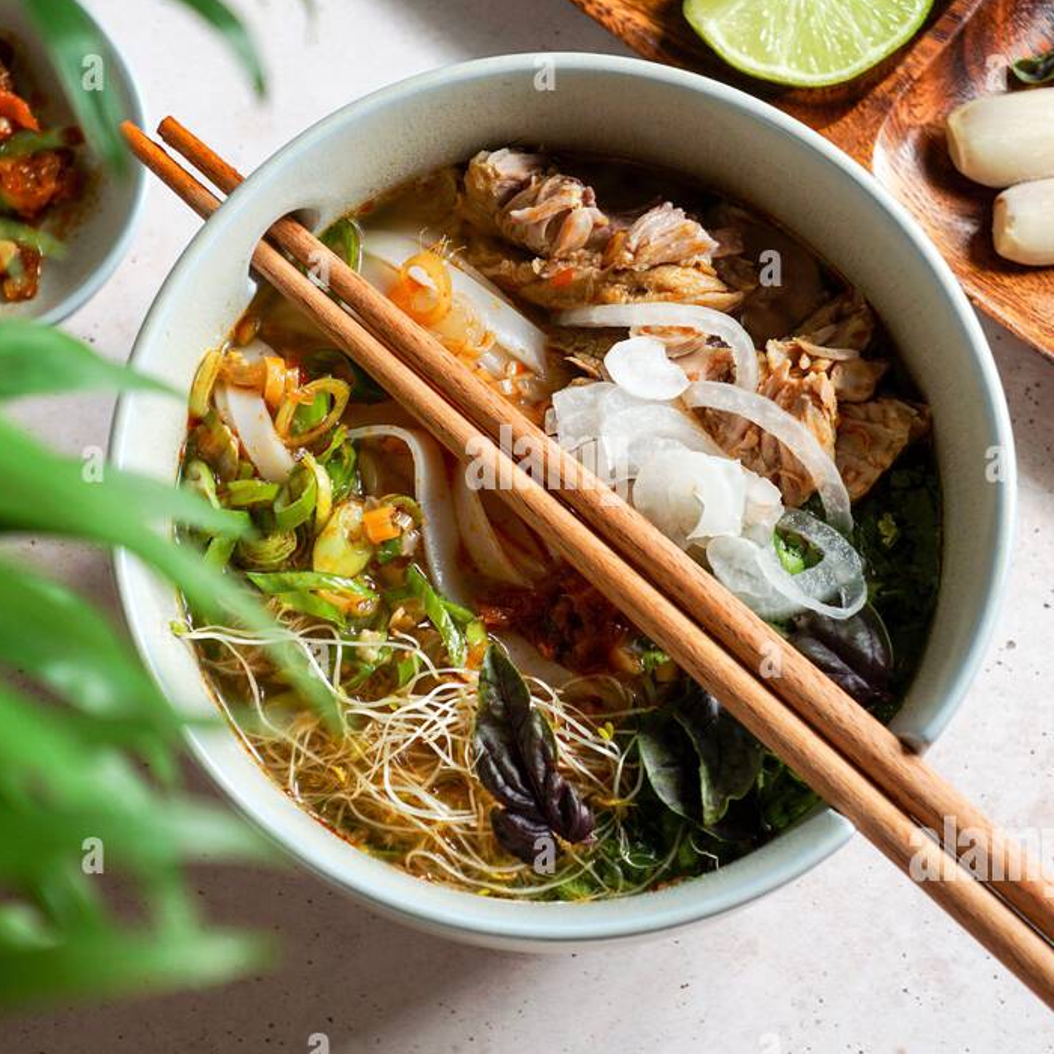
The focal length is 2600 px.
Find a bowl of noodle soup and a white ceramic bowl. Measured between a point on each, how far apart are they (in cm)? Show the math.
Bowl of noodle soup: pixel (640, 369), depth ≈ 45.0 cm
White ceramic bowl: pixel (645, 137), depth ≈ 46.0 cm
Difference across the image ≈ 4.2 cm
Depth difference = 46.0 - 45.0 = 1.0 cm
Straight-line distance = sqrt(difference across the image^2 + depth difference^2) = sqrt(4.2^2 + 1.0^2) = 4.3 cm
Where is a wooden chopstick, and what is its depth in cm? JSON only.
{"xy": [684, 636], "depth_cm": 41.9}
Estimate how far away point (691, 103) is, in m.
0.44
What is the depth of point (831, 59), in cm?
49.0
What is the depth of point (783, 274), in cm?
46.4
